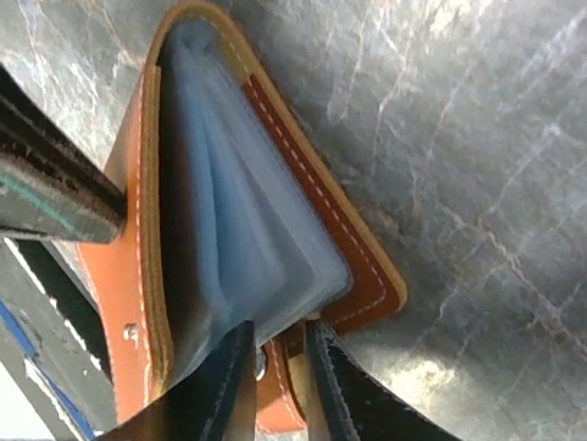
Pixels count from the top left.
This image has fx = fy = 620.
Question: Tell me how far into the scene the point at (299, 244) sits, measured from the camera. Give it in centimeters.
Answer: 13.0 centimetres

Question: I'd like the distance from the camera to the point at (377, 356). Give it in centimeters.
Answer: 14.4 centimetres

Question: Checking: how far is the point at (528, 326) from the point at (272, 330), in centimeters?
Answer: 5.4 centimetres

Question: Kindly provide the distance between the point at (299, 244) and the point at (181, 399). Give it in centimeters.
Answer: 4.7 centimetres

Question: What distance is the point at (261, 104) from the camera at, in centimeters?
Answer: 13.3 centimetres

